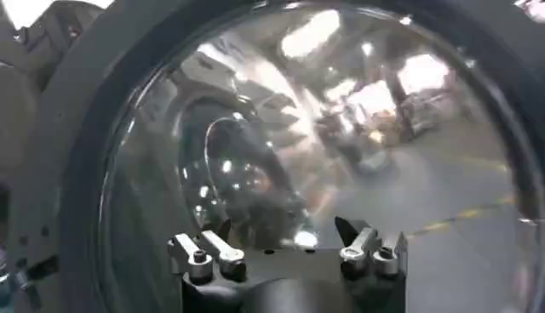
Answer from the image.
What's the distance from my viewpoint to point (233, 264)? 13.8 centimeters
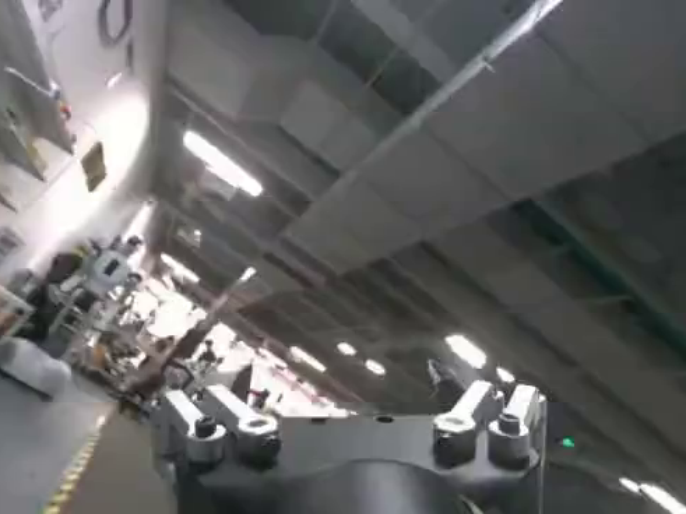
What's the distance from my viewpoint to point (77, 46)? 333.2 centimeters
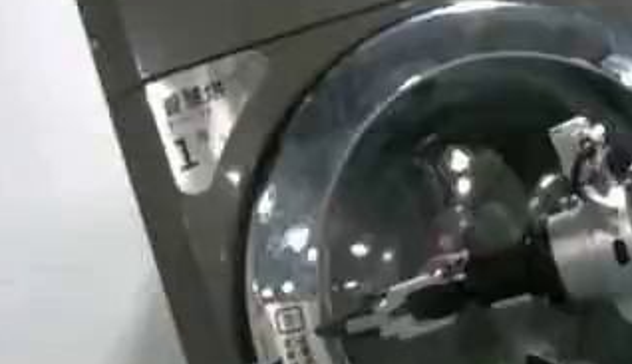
What's the distance from my viewpoint to the door near (499, 168)? 71.0 centimeters
